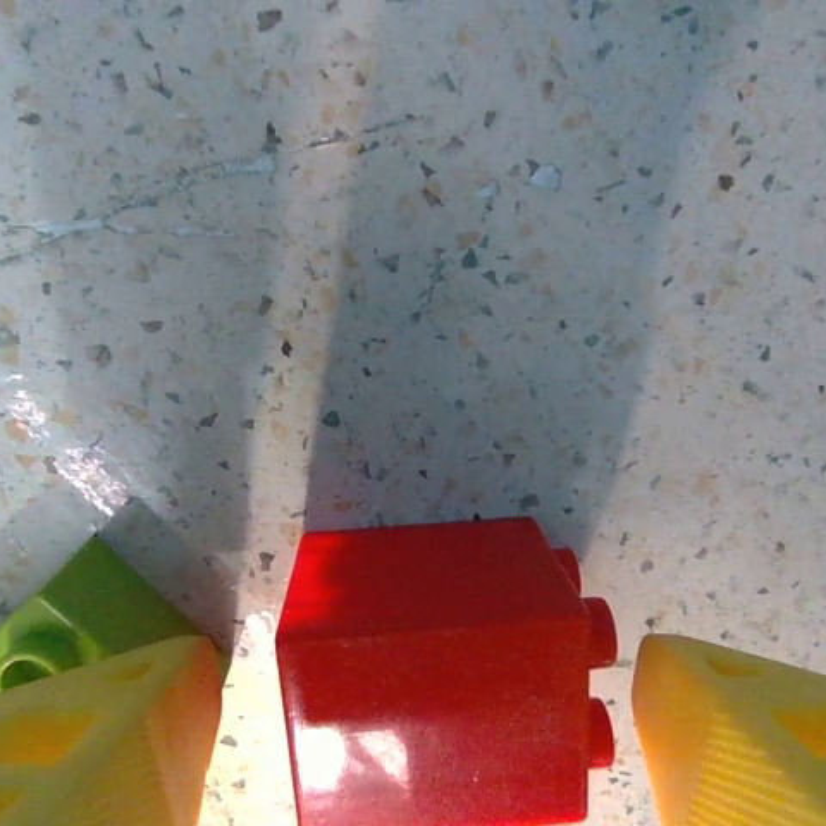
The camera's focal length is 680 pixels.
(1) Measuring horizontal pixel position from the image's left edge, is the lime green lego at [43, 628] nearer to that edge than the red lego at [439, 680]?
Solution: yes
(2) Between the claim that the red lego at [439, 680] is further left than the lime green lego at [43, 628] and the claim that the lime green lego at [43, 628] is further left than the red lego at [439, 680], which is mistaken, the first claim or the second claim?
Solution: the first claim
